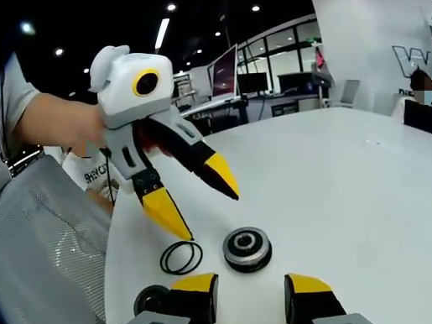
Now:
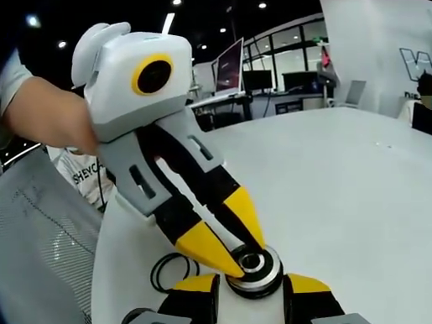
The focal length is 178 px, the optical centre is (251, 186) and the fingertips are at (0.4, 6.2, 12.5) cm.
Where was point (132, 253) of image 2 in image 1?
[142, 244]
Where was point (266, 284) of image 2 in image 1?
[257, 257]
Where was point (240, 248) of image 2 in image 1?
[235, 231]
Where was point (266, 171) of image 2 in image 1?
[260, 170]
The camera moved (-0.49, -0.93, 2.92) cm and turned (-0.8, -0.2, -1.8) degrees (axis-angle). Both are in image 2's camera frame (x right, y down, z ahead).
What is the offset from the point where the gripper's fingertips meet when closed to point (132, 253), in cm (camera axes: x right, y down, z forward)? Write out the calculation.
Match in image 1: (142, 244)
Lens distortion: too large to triangulate
Depth ≈ 15.5 cm
Right of the camera ≈ -13.2 cm
Down from the camera ≈ 7.5 cm
Offset = (right, down, depth) - fingertips = (-13.2, 7.5, 15.5) - (0.4, 6.2, 12.5) = (-13.6, 1.3, 3.0) cm
If I closed now, would that point be between the fingertips? no
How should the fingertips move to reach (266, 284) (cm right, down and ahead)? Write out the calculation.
Match in image 1: (257, 257)
Lens distortion: too large to triangulate
Depth ≈ 10.7 cm
Right of the camera ≈ 1.0 cm
Down from the camera ≈ 6.6 cm
Offset = (right, down, depth) - fingertips = (1.0, 6.6, 10.7) - (0.4, 6.2, 12.5) = (0.6, 0.4, -1.8) cm
If I closed now, would that point be between the fingertips? yes
